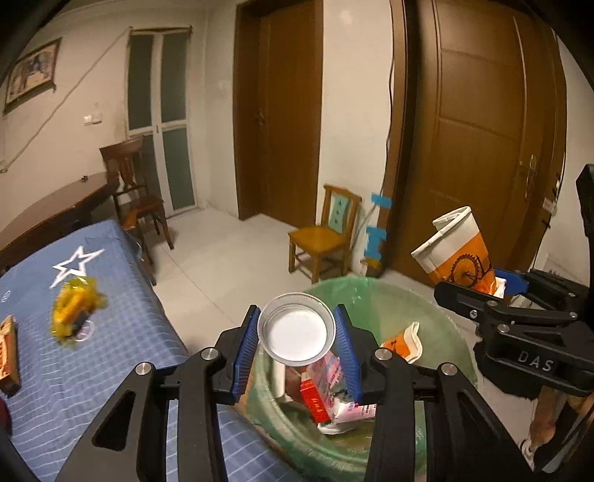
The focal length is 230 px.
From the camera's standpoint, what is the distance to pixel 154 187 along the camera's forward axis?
6.019 ft

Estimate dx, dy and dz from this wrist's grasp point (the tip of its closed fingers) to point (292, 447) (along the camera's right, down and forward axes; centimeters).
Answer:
(-0.4, 12.9, 0.9)

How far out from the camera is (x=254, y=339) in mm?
103

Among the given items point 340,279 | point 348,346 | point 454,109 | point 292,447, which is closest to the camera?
point 348,346

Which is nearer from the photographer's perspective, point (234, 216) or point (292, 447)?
point (292, 447)

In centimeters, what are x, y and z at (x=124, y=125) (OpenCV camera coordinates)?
(-147.7, -108.9, 130.5)

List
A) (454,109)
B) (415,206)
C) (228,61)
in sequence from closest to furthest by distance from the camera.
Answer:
(454,109) → (415,206) → (228,61)

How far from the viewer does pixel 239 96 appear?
1457 mm

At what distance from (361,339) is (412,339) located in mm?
221

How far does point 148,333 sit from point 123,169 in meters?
1.88

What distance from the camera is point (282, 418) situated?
144 mm

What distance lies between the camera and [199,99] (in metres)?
1.70

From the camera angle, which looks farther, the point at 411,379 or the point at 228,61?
the point at 228,61

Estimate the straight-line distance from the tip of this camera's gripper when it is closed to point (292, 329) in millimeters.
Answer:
15

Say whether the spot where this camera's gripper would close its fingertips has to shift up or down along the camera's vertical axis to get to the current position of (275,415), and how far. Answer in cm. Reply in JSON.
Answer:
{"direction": "down", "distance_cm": 9.7}

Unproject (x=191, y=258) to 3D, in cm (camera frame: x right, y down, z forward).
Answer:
(-75.9, 4.4, 150.9)

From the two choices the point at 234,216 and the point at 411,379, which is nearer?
the point at 411,379

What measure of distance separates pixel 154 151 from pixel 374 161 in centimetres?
190.1

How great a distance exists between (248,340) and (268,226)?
1850 millimetres

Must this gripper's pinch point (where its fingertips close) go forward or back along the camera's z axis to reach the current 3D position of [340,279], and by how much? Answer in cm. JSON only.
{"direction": "forward", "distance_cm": 15.0}

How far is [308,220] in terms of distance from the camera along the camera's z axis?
1742 millimetres

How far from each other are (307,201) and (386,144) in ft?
2.71

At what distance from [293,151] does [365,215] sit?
77.2 cm

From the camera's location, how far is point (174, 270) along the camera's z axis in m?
1.38

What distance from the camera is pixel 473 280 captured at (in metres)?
0.12

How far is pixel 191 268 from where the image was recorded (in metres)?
1.41

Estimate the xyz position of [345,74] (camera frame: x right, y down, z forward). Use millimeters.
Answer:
(244, -908, 883)
